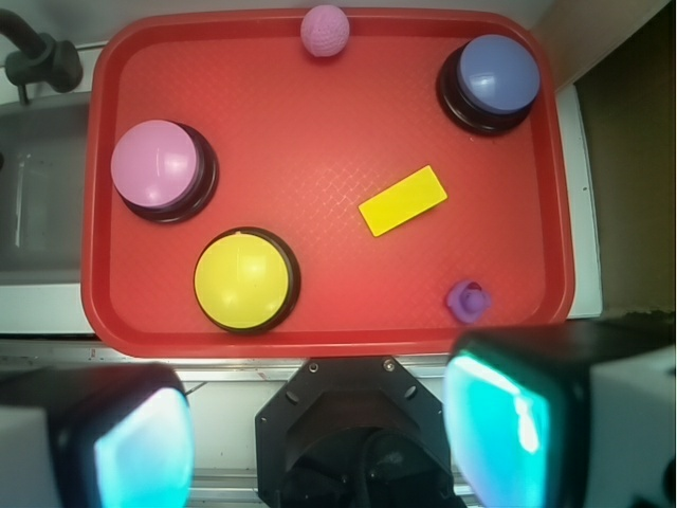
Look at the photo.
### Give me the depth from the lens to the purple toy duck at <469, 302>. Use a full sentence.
The range from the camera to the purple toy duck at <469, 302> is 28 centimetres.

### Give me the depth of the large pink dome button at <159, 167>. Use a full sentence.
The range from the camera to the large pink dome button at <159, 167> is 27 centimetres.

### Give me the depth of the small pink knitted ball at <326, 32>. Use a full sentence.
The range from the camera to the small pink knitted ball at <326, 32> is 28 centimetres.

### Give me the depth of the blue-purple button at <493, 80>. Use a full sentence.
The range from the camera to the blue-purple button at <493, 80> is 27 centimetres.

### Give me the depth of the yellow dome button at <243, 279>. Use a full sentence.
The range from the camera to the yellow dome button at <243, 279> is 26 centimetres.

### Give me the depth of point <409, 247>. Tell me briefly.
The range from the camera to point <409, 247> is 30 centimetres.

